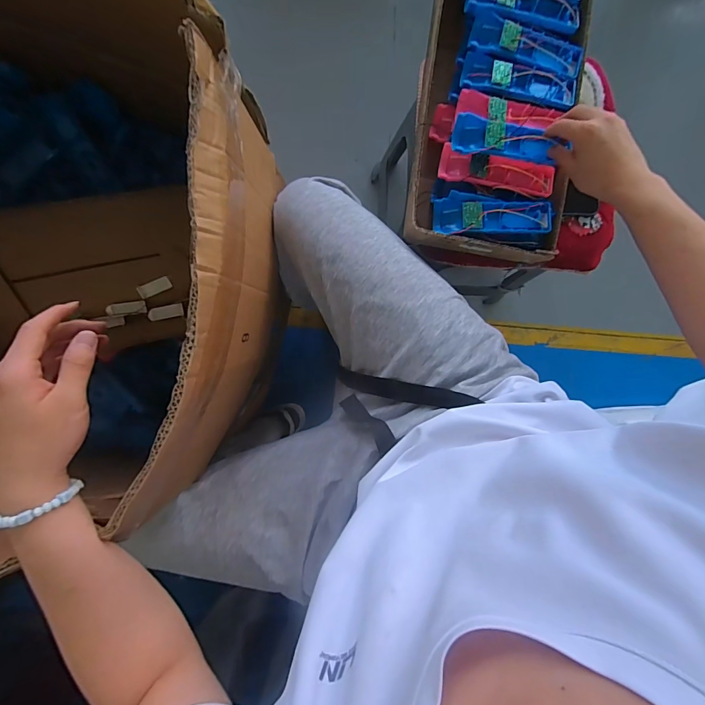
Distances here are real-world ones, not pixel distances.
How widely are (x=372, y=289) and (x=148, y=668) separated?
41.9cm

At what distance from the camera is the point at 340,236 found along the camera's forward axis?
0.489 metres

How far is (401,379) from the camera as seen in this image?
1.586 ft

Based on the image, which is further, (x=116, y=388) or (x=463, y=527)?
(x=116, y=388)

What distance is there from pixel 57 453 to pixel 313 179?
0.413m

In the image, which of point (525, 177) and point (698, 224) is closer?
point (698, 224)

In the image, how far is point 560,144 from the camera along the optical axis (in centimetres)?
47.2

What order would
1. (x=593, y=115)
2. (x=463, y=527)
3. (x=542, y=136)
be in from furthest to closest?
(x=542, y=136)
(x=593, y=115)
(x=463, y=527)

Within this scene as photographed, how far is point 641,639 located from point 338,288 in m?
0.422

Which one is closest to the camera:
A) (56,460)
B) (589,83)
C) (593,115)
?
(56,460)

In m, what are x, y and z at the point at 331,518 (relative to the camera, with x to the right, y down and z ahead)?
(-0.022, 0.197, 0.467)

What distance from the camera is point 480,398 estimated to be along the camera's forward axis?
427 millimetres

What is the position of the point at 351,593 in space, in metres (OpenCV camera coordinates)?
(0.001, 0.184, 0.303)

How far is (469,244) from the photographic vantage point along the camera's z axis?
1.681 feet

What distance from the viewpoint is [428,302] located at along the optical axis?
18.59 inches

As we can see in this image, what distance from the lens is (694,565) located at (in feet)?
0.506

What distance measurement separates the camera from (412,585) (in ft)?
0.851

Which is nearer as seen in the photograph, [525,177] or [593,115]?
[593,115]

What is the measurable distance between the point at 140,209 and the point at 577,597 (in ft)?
2.361

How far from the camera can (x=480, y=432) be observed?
37.3 cm

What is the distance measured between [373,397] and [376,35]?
1192 mm

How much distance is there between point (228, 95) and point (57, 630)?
482mm

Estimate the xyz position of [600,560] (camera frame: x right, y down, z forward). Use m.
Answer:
(0.121, 0.100, 0.183)
